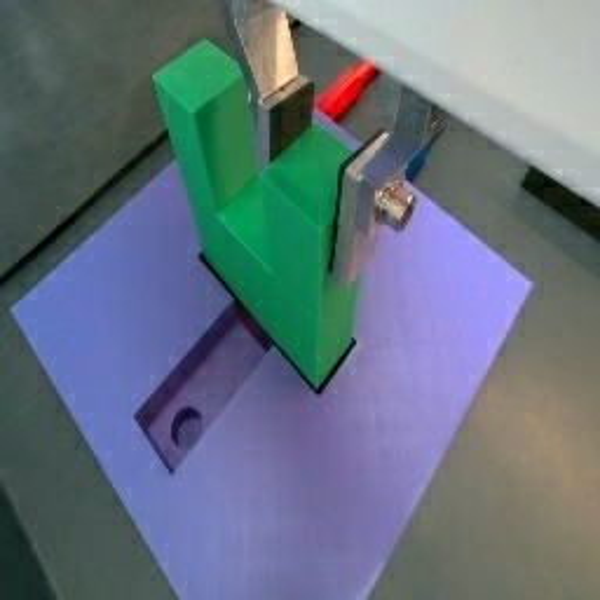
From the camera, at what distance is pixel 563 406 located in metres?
0.25

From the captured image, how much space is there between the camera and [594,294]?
11.17 inches

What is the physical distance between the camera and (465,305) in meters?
0.22

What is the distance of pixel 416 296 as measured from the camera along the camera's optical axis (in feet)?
0.73

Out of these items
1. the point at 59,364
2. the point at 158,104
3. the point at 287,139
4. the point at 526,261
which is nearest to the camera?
the point at 287,139

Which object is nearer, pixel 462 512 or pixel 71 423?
pixel 462 512

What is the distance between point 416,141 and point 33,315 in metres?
0.23

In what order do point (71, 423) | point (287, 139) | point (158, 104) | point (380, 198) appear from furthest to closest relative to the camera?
1. point (158, 104)
2. point (71, 423)
3. point (287, 139)
4. point (380, 198)

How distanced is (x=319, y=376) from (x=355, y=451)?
34 mm

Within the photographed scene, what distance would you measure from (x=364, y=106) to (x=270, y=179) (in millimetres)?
274

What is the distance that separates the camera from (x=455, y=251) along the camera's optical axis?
0.23 m

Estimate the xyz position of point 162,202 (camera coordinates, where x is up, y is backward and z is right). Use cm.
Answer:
(5.2, -25.5, -9.0)

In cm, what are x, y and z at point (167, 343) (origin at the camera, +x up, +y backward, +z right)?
(-1.8, -21.5, -7.3)

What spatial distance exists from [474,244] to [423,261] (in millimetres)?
36

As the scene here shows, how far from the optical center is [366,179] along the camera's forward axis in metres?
0.11

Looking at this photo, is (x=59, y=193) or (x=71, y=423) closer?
(x=71, y=423)

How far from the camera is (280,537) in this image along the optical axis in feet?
0.58

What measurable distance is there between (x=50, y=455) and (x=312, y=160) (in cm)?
23.2

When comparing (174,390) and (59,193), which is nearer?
(174,390)

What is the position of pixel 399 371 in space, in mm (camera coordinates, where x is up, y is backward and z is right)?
(-29, -206, 60)

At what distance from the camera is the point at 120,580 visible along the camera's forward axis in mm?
215

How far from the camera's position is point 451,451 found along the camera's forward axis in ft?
0.79

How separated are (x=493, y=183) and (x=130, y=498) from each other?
336 mm
